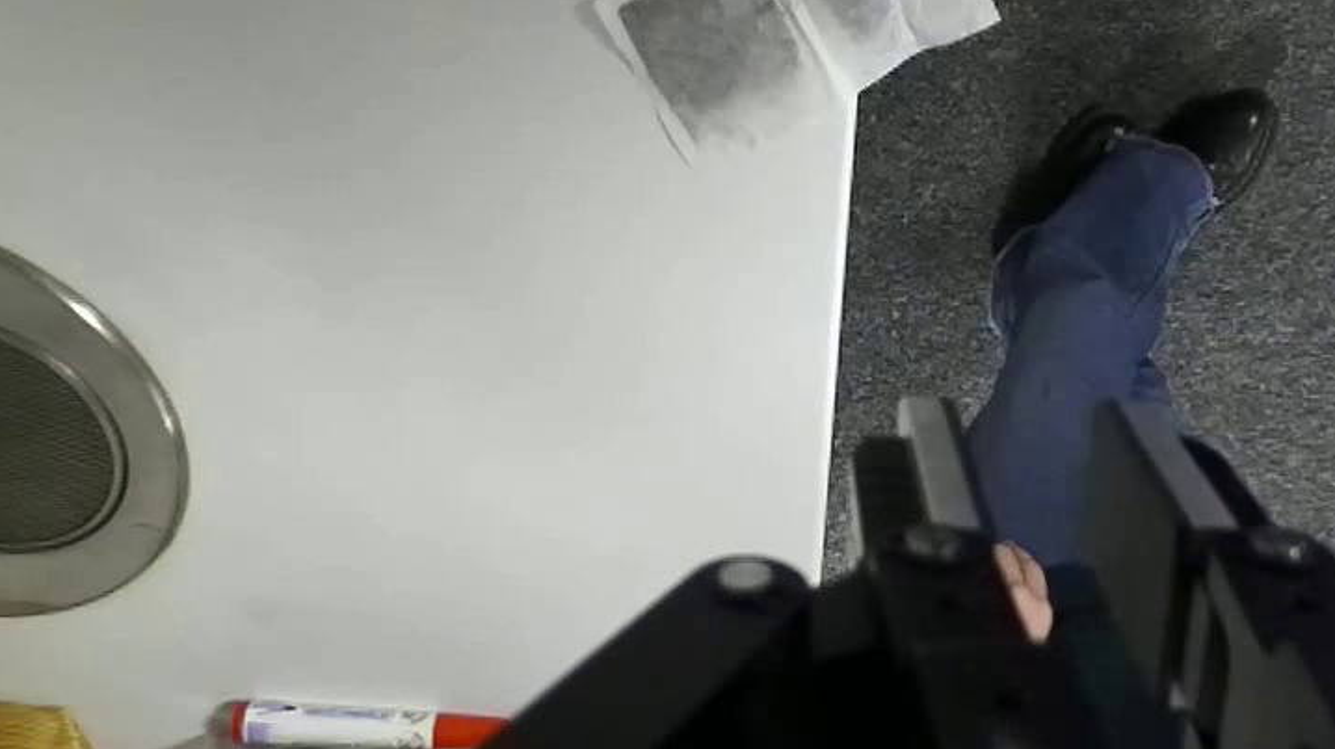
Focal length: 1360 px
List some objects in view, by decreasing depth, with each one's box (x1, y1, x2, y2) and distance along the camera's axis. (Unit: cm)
1. black shoe: [991, 108, 1132, 253]; 170.7 cm
2. black shoe: [1153, 89, 1279, 206]; 167.8 cm

